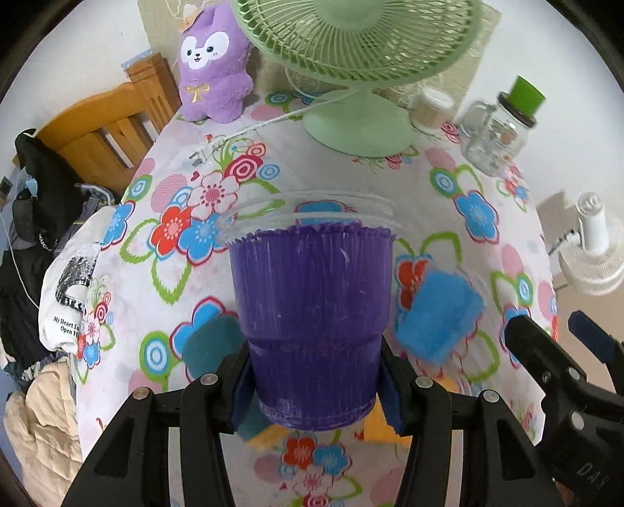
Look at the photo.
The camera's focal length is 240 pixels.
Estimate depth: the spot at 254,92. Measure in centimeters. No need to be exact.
36
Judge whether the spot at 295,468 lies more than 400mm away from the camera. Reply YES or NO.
NO.
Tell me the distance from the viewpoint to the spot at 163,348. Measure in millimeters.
213
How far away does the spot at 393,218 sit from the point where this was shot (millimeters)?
270
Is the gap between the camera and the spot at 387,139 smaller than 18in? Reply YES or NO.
YES.
